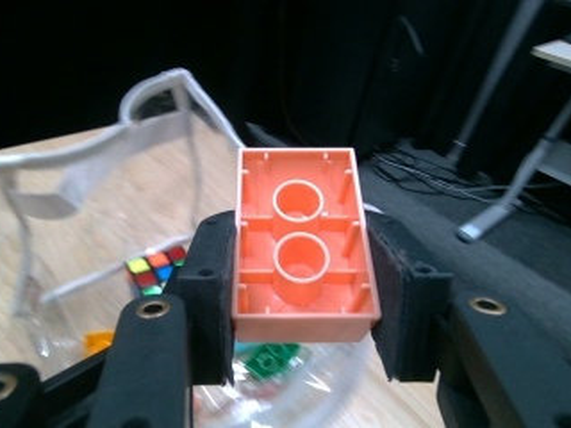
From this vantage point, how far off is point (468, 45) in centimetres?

It's roughly 184.2 centimetres from the lens.

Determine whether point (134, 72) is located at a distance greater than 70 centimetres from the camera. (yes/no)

Yes.

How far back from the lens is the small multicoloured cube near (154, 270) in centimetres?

33.8 centimetres from the camera.

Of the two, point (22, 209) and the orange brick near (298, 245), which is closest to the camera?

The orange brick near (298, 245), it seems.

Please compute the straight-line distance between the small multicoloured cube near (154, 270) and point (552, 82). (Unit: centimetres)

Straight line: 192.6 centimetres.

